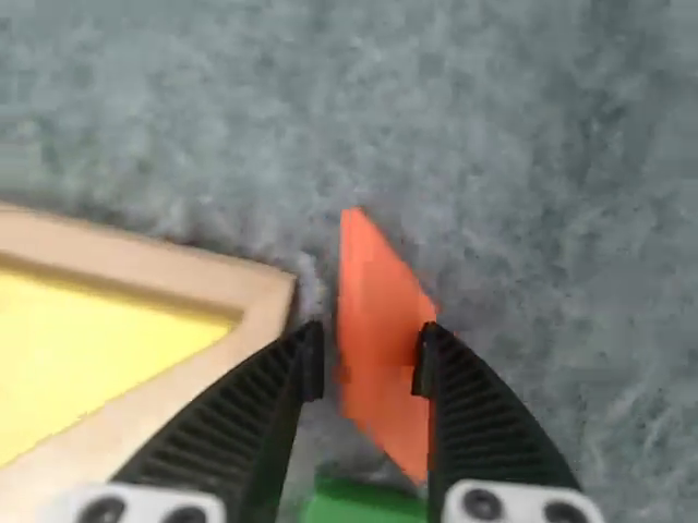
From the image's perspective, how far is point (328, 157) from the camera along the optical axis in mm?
127

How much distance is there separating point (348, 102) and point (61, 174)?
7.3cm

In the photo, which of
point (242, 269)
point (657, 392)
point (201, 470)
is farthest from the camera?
point (657, 392)

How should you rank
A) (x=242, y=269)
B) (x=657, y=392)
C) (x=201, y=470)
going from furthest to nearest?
(x=657, y=392) → (x=242, y=269) → (x=201, y=470)

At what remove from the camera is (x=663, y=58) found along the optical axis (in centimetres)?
12.9

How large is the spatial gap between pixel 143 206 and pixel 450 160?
0.260ft

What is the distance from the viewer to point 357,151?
12.7cm

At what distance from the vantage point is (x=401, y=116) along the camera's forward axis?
0.127 metres

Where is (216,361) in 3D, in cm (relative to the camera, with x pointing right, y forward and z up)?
(-3.1, 12.2, -2.6)

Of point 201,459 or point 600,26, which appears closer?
point 201,459

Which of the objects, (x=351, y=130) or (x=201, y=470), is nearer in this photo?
(x=201, y=470)

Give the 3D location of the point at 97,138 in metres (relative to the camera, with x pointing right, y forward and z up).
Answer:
(-0.060, 0.122, 0.029)

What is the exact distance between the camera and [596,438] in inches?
5.56

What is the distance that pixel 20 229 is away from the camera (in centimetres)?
11.6

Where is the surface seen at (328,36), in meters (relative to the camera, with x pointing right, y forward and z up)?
(-0.004, 0.123, 0.054)

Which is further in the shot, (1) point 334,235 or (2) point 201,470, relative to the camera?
(1) point 334,235

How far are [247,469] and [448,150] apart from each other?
89 mm

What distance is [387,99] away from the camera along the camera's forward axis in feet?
0.413

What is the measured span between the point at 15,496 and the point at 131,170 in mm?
92

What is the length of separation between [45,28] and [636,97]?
14.9 centimetres

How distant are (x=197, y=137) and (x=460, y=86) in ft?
0.222

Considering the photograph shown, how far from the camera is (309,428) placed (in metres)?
0.136

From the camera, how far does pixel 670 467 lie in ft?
0.471
